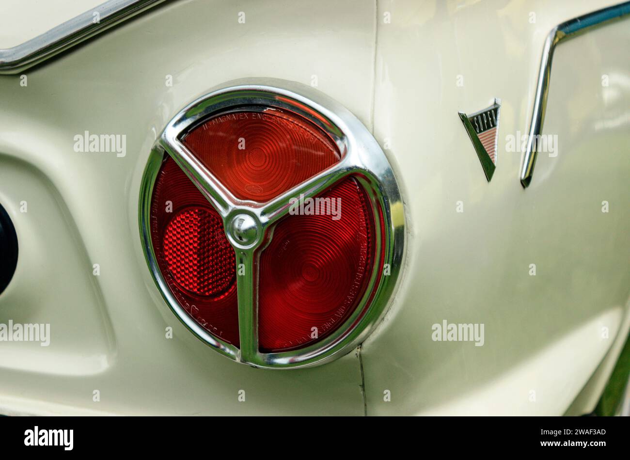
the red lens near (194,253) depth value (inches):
23.8
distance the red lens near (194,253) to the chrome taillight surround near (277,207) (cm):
7.1
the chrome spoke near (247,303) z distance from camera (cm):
59.4
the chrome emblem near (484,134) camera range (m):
0.602
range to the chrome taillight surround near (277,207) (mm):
574
